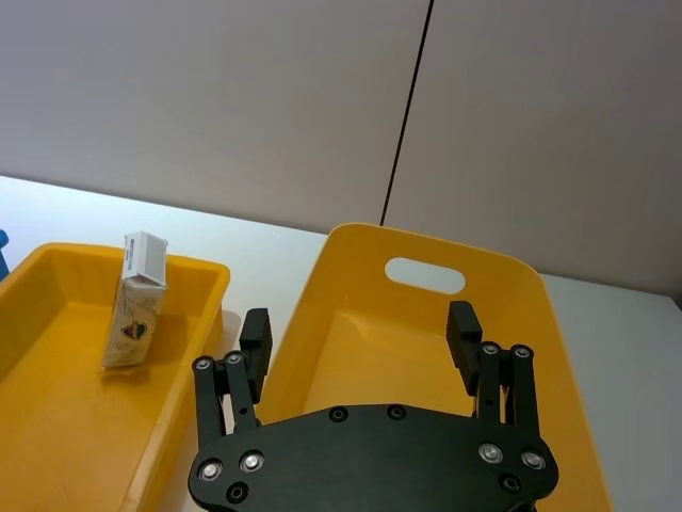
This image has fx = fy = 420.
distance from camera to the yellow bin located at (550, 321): 35.0 centimetres
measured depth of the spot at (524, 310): 39.4 centimetres
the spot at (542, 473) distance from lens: 10.4 centimetres
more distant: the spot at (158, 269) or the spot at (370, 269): The spot at (370, 269)
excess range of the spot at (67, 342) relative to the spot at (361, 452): 27.8 centimetres
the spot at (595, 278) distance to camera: 57.2 centimetres
